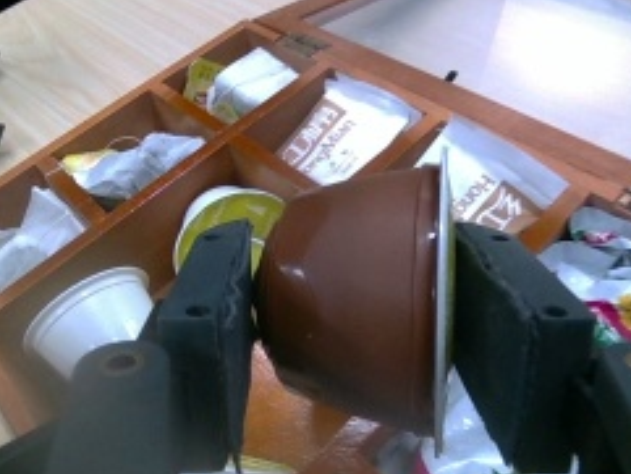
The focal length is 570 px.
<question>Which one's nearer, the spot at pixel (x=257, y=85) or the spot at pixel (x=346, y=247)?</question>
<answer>The spot at pixel (x=346, y=247).</answer>
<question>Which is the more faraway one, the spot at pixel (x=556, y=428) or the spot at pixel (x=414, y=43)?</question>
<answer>The spot at pixel (x=414, y=43).</answer>
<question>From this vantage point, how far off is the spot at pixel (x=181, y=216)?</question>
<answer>~24.3 cm.</answer>
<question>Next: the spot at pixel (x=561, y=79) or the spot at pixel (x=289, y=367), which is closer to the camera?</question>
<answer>The spot at pixel (x=289, y=367).</answer>
